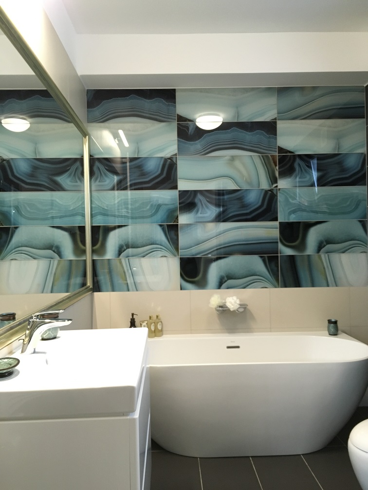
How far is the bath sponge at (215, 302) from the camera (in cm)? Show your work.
Edges: (209, 301), (224, 301)
Physical size ≈ 10.9 cm
Size in pixels = 224 − 209 = 15 px
Focal length ≈ 410 px
Distance from the camera = focal length × physical size / size in pixels = 410 × 10.9 / 15 = 297.9 cm
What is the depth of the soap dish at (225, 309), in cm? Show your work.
Edges: (214, 309), (246, 307)
Physical size ≈ 23.6 cm
Size in pixels = √((246 − 214)² + (309 − 307)²) = 32 px
Distance from the camera = focal length × physical size / size in pixels = 410 × 23.6 / 32 = 302.4 cm
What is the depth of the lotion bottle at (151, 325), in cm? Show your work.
Edges: (151, 315), (151, 338)
Physical size ≈ 16.5 cm
Size in pixels = 338 − 315 = 23 px
Distance from the camera = focal length × physical size / size in pixels = 410 × 16.5 / 23 = 294.1 cm
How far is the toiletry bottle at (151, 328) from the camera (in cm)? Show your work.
Edges: (151, 315), (151, 338)
Physical size ≈ 16.5 cm
Size in pixels = 338 − 315 = 23 px
Distance from the camera = focal length × physical size / size in pixels = 410 × 16.5 / 23 = 294.1 cm
